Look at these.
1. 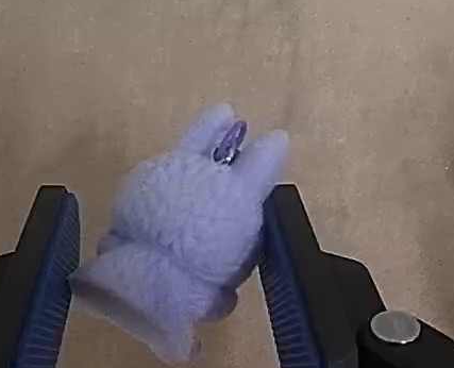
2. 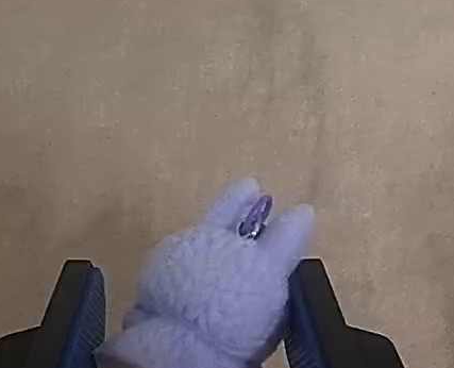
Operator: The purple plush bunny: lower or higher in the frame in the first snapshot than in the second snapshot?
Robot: higher
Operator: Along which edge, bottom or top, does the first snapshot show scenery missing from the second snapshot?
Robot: bottom
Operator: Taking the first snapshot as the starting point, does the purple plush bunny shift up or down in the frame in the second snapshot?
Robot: down
